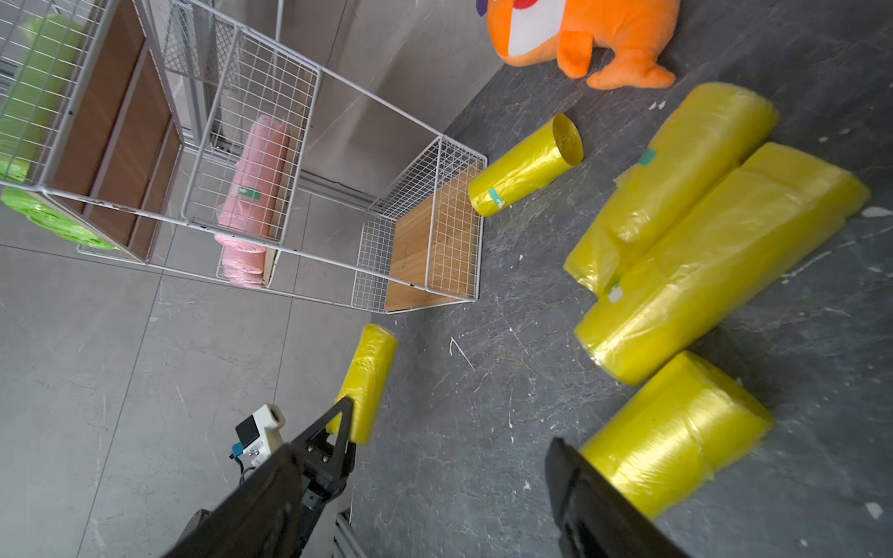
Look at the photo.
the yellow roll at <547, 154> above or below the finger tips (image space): Above.
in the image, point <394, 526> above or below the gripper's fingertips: Below.
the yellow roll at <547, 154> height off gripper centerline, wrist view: 2.2in up.
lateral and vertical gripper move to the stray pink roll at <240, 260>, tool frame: 9.8in left, then 2.8in down.
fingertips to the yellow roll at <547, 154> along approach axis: 10.1in.
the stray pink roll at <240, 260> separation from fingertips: 15.8in.
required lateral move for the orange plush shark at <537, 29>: Right.
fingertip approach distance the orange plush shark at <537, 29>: 12.4in.
